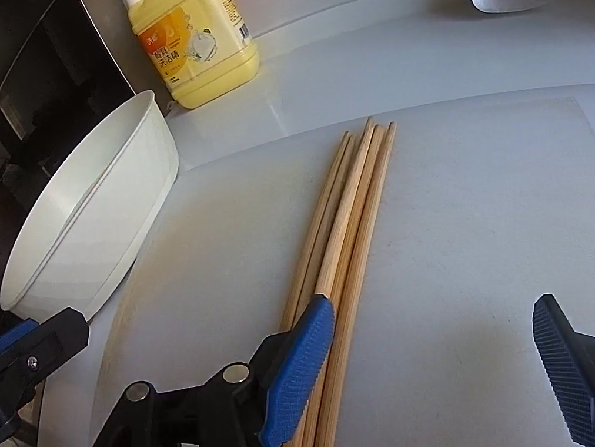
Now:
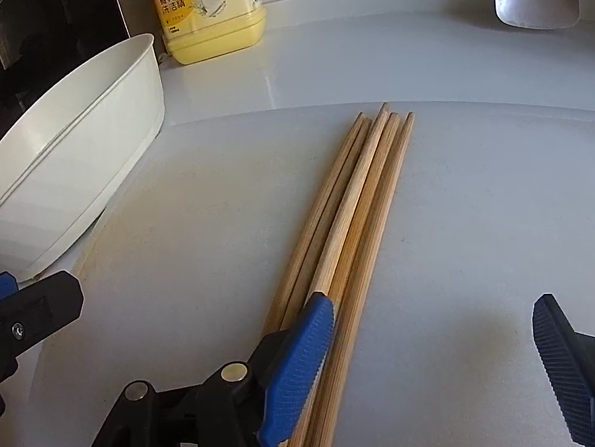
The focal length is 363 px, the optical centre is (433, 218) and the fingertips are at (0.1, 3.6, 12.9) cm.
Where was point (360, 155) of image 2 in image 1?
[350, 171]
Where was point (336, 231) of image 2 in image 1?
[330, 245]
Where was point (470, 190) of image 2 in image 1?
[452, 187]
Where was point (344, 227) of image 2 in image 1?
[337, 240]
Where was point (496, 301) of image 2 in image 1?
[488, 293]
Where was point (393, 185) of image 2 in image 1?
[378, 194]
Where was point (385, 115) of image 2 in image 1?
[371, 128]
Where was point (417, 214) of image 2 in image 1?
[404, 218]
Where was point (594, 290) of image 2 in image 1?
[577, 269]
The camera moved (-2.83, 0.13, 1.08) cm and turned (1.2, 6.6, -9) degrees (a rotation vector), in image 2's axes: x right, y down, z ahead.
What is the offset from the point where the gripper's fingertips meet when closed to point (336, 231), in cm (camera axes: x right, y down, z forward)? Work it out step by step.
Match in image 1: (330, 245)
Lens distortion: small
Corrected for the turn = (330, 245) rotated by (-1.2, -6.6, 9) degrees = (279, 233)
Parallax in x = 279 - 336 = -57 px
Pixels from centre = 279 - 433 = -154 px
Depth = (focal length * move right - pixels from centre * move ahead) / parallax = (363 * (-2.83) - (-154) * 1.08) / (-57) = (-1027.29 - (-166.32)) / (-57) = -860.97 / (-57) = 15.1 cm
Right of the camera = (x - centre x) * depth / focal length = (336 - 433) * 15.1 / 363 = -4.0 cm
Down from the camera = (y - centre y) * depth / focal length = (231 - 218) * 15.1 / 363 = 0.5 cm
Offset = (right, down, depth) - fingertips = (-4.0, 0.5, 15.1) - (0.1, 3.6, 12.9) = (-4.1, -3.1, 2.2) cm
Between the fingers? no
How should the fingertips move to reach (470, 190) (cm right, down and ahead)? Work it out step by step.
Match in image 1: (452, 187)
Lens distortion: small
Corrected for the turn = (452, 187) rotated by (-1.2, -6.6, 9) degrees = (414, 195)
Parallax in x = 414 - 470 = -56 px
Pixels from centre = 414 - 433 = -19 px
Depth = (focal length * move right - pixels from centre * move ahead) / parallax = (363 * (-2.83) - (-19) * 1.08) / (-56) = (-1027.29 - (-20.52)) / (-56) = -1006.77 / (-56) = 18.0 cm
Right of the camera = (x - centre x) * depth / focal length = (470 - 433) * 18.0 / 363 = 1.8 cm
Down from the camera = (y - centre y) * depth / focal length = (190 - 218) * 18.0 / 363 = -1.4 cm
Offset = (right, down, depth) - fingertips = (1.8, -1.4, 18.0) - (0.1, 3.6, 12.9) = (1.7, -5.0, 5.1) cm
Between the fingers? no
